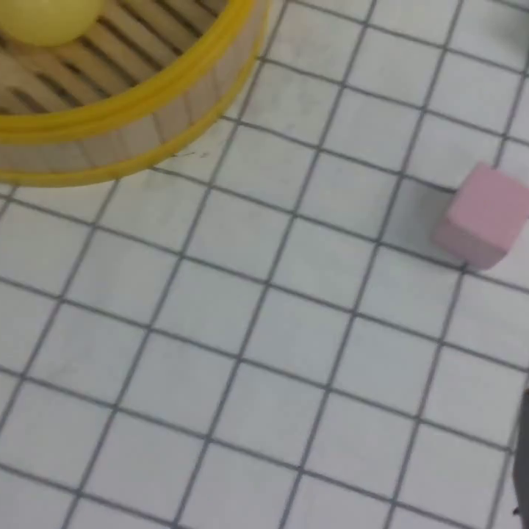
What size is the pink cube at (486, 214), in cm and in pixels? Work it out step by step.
Actual size ≈ 4.6 cm
Edges: (462, 258), (508, 177)
Apparent size = √((508 - 462)² + (258 - 177)²) = 93 px
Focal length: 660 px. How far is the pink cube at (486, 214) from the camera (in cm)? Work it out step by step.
Distance = focal length · actual size / apparent size = 660 · 4.6 / 93 = 32.6 cm
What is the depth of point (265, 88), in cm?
37.2
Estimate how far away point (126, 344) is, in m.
0.333
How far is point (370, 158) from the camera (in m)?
0.364
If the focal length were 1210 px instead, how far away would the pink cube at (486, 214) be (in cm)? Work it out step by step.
Distance = focal length · actual size / apparent size = 1210 · 4.6 / 93 = 59.8 cm
